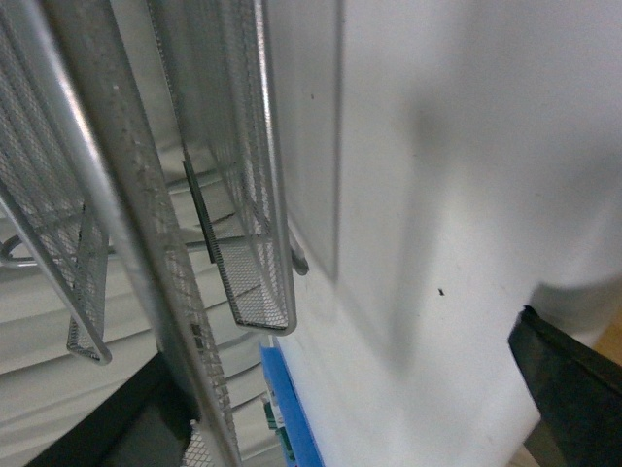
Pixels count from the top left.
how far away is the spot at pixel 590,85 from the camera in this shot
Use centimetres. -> 7.7 centimeters
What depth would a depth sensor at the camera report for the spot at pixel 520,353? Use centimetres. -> 9.6 centimeters
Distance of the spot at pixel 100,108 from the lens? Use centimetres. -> 5.7 centimeters
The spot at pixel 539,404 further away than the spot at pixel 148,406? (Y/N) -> Y
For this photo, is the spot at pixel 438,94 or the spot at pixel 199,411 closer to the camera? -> the spot at pixel 199,411
